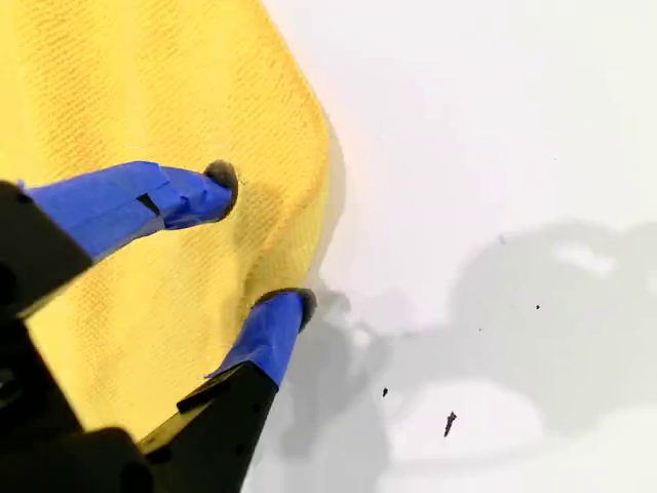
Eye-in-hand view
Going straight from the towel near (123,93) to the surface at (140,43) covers 2 centimetres.
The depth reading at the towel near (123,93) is 18 centimetres.
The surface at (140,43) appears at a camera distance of 17 centimetres.
